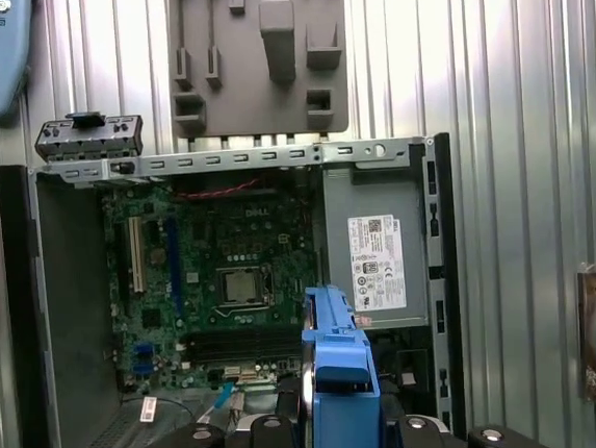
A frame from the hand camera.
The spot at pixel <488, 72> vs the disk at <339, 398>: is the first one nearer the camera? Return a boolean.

False

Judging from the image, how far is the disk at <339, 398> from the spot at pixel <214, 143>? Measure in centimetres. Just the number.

41.5

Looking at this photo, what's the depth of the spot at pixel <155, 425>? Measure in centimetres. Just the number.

43.1

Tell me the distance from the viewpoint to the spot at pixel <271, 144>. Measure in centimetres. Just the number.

49.7

